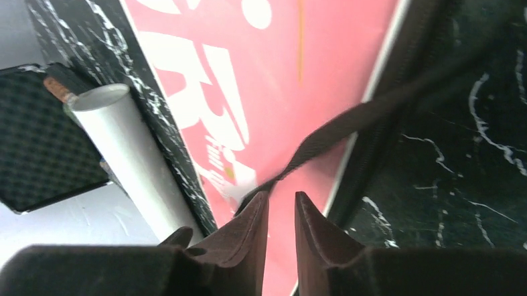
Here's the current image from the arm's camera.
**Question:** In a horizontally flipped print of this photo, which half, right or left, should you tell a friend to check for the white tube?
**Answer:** Right.

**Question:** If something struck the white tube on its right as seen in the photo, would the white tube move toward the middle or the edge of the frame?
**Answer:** The edge.

